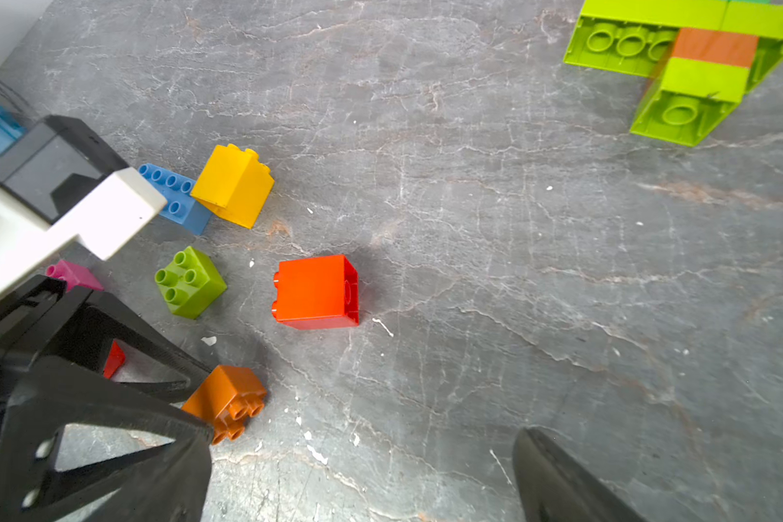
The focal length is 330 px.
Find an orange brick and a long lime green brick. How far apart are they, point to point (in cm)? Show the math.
Orange brick: pixel (229, 397), depth ≈ 16.8 cm
Long lime green brick: pixel (697, 90), depth ≈ 15.9 cm
Offset across the image ≈ 27.2 cm
Depth offset = 16.8 − 15.9 = 0.9 cm
Distance = √(offset across the image² + depth offset²) = √(27.2² + 0.9²) = 27.2 cm
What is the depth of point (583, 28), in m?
0.20
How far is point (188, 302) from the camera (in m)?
0.21
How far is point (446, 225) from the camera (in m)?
0.20
